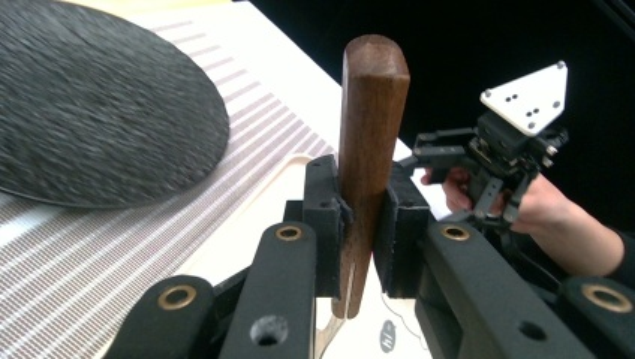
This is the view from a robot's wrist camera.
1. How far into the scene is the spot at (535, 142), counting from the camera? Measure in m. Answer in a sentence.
The estimated depth of the spot at (535, 142) from the camera is 0.258 metres.
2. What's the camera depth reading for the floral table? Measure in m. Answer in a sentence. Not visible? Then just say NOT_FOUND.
NOT_FOUND
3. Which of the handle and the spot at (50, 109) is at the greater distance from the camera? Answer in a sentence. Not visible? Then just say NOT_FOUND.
Of the handle and the spot at (50, 109), the one farther from the camera is the spot at (50, 109).
